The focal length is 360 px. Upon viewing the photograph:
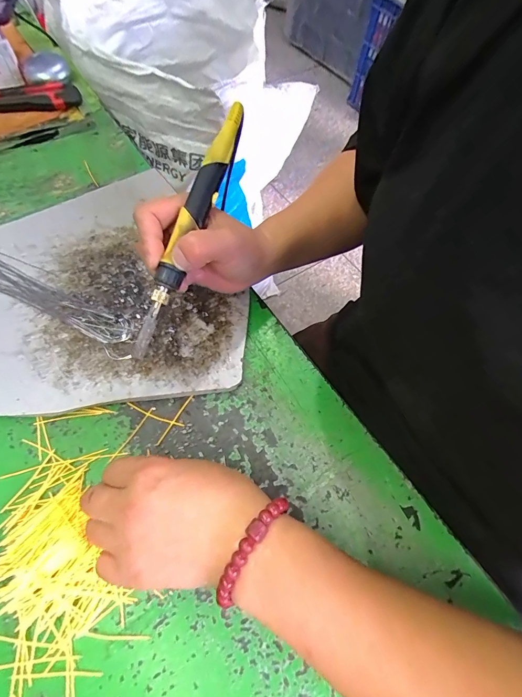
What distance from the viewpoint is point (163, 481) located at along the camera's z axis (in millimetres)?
214

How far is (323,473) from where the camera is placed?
0.944ft

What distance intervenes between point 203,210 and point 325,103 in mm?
1983

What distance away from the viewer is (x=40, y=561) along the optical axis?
0.232 m

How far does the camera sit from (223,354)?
12.47 inches

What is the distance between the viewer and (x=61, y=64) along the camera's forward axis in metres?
0.479

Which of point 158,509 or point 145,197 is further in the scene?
point 145,197

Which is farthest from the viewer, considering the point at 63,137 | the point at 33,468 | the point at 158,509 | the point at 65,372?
the point at 63,137

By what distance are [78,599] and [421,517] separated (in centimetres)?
24.8

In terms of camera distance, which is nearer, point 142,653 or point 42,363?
point 142,653

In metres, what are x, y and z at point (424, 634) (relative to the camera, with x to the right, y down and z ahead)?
(0.075, 0.132, 0.171)

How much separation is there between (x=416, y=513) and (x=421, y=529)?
11mm

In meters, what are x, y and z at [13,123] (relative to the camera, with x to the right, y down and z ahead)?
(-0.328, -0.298, 0.458)

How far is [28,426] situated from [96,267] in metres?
0.159

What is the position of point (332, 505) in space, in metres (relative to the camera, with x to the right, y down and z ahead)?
(0.054, 0.119, 0.277)

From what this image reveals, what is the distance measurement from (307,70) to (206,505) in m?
2.360

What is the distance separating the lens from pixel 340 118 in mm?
1782

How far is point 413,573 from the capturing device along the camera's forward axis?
261 mm

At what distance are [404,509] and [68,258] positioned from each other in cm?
37.7

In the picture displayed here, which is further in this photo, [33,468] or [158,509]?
[33,468]

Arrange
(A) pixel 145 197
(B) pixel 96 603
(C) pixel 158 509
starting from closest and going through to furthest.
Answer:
1. (C) pixel 158 509
2. (B) pixel 96 603
3. (A) pixel 145 197

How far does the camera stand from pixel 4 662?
0.215m

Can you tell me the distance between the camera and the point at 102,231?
0.371m
